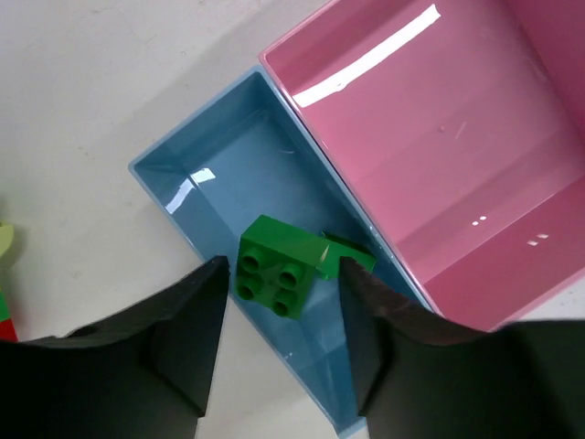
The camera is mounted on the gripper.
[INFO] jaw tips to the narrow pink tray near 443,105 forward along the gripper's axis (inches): 4.5
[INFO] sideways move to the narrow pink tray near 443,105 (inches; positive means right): +3.9
